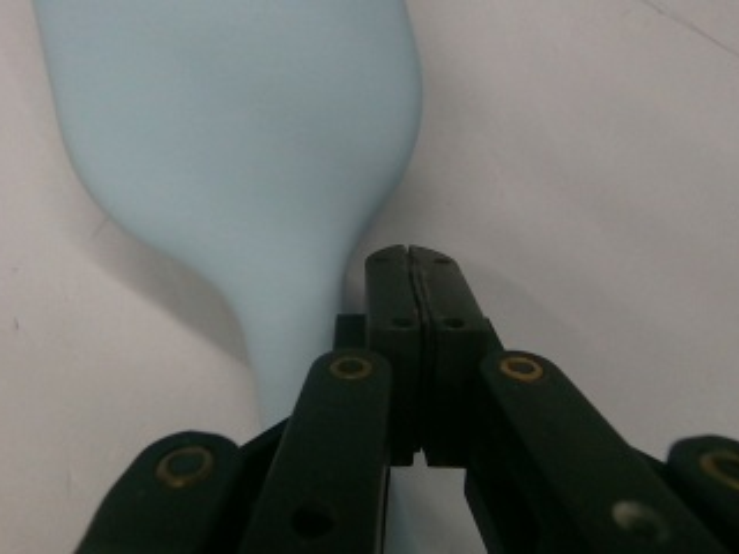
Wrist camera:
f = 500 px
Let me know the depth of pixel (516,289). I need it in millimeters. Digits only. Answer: 127
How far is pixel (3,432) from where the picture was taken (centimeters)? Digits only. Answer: 11.8
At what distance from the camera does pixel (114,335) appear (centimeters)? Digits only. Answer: 12.2
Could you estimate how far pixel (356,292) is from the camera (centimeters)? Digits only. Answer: 11.1
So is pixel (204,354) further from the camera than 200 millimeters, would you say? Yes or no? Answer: no
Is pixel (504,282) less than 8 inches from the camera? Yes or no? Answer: yes
